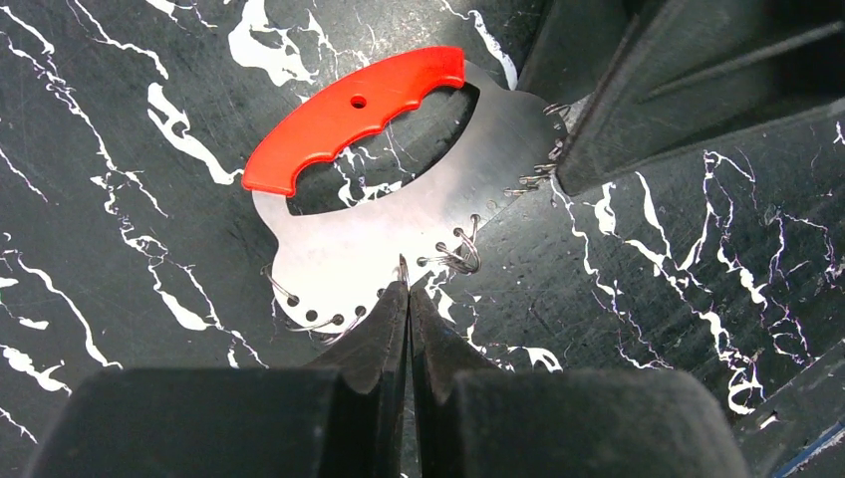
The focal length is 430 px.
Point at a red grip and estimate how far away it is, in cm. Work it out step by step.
Location: (347, 114)
Edges: (331, 85), (364, 136)
Apparent size = √((364 − 331)² + (136 − 85)²) = 61 px
Physical size ≈ 2.6 cm
Distance from the camera = focal length × physical size / apparent size = 430 × 2.6 / 61 = 18.3 cm
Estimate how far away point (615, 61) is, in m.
0.132
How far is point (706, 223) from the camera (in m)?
0.253
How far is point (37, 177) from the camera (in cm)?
18.5
